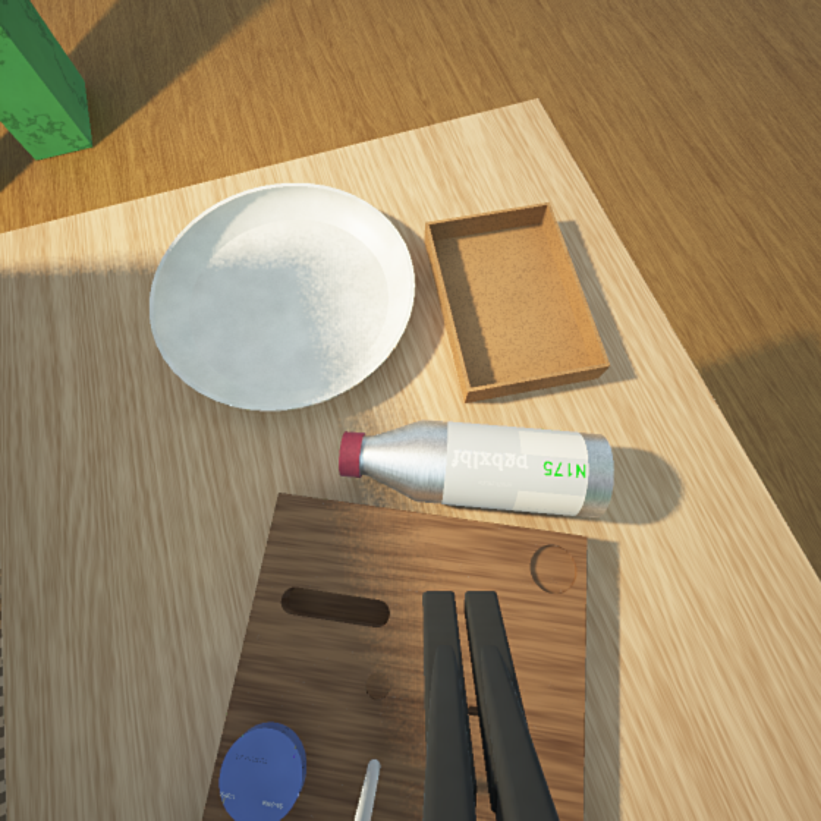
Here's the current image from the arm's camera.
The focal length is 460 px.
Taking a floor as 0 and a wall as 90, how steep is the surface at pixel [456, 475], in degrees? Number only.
29
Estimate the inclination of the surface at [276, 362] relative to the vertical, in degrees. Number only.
90
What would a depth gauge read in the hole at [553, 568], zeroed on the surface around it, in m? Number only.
0.004
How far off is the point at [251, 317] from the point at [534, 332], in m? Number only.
0.225
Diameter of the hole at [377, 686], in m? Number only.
0.014
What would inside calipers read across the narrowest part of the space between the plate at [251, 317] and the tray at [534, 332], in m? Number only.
0.018
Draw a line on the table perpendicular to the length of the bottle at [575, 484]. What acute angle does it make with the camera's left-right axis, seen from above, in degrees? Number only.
83
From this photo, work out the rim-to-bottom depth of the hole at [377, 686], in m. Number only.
0.003
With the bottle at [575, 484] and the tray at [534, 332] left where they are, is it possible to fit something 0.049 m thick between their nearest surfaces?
nope
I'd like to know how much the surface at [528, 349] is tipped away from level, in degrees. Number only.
0
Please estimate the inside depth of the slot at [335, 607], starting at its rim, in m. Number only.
0.018
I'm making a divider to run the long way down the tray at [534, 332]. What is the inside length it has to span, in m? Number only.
0.146
